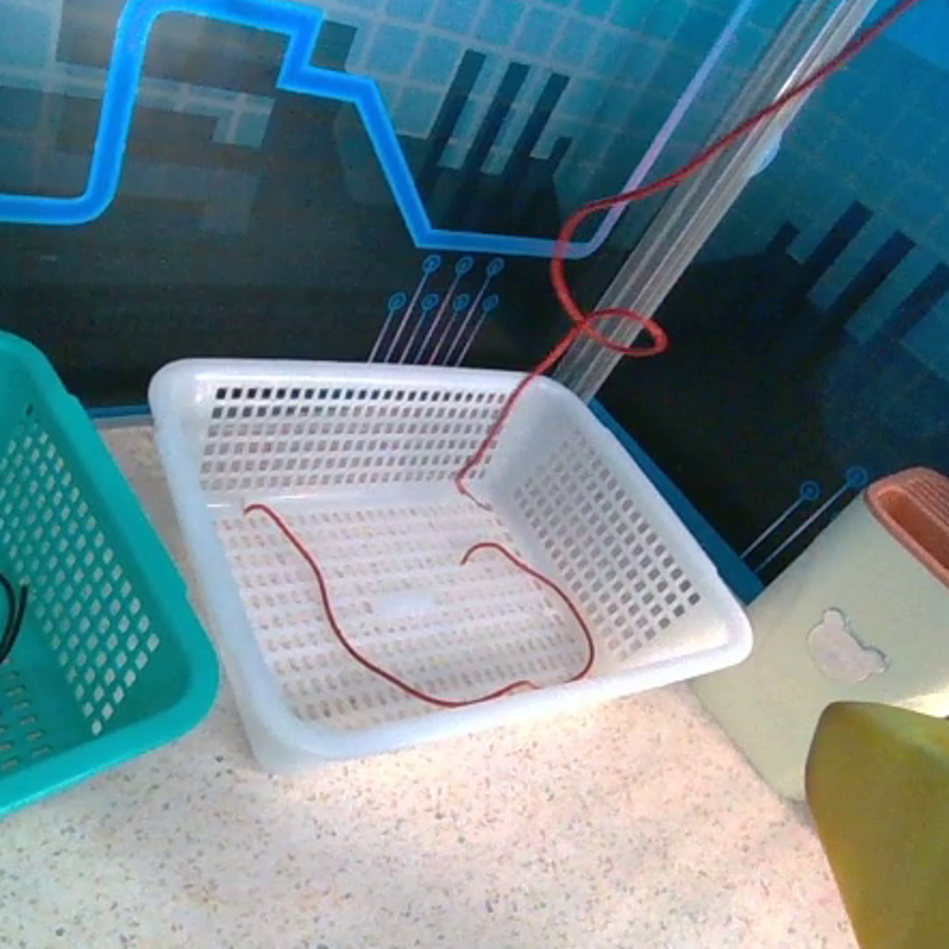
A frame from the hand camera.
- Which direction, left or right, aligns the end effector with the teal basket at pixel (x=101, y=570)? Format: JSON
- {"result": "left"}
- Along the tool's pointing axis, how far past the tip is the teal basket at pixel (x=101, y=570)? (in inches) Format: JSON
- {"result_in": 10.5}
